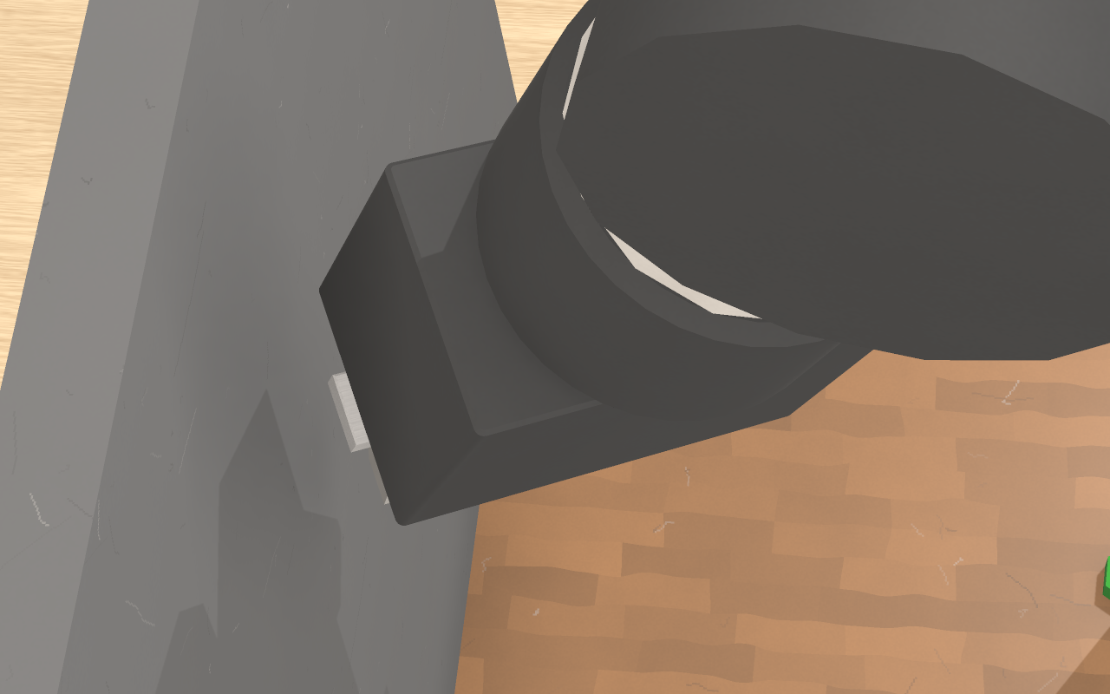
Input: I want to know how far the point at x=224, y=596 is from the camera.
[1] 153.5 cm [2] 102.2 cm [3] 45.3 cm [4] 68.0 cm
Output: [3]
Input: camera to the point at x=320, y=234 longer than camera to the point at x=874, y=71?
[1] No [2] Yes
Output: [2]
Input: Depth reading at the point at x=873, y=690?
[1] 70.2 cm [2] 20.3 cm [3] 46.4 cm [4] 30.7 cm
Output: [1]
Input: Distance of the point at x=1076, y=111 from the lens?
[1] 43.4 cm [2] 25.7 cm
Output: [2]
